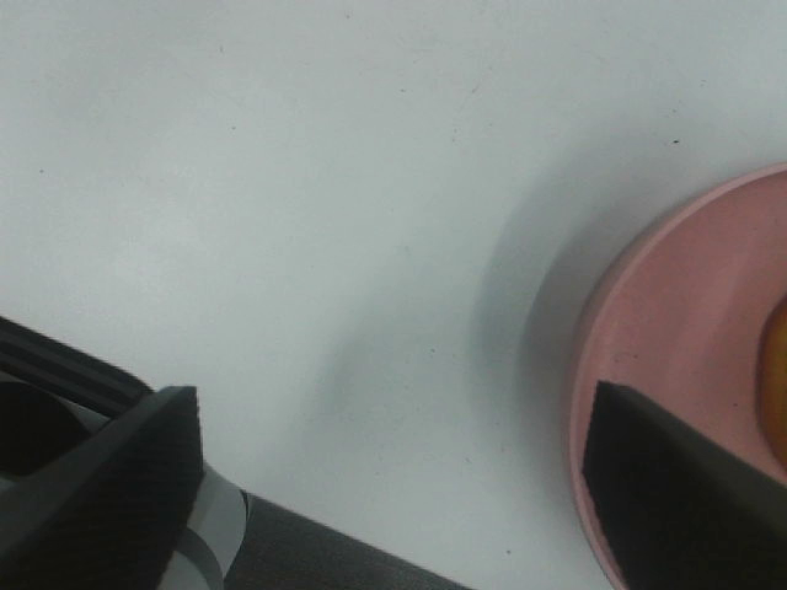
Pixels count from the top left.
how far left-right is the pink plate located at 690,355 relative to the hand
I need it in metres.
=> 0.128 m right, roughly.
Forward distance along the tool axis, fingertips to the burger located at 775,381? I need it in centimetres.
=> Estimated 11.3 cm.
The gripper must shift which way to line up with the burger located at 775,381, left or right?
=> right
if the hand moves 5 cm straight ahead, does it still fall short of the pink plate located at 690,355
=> yes
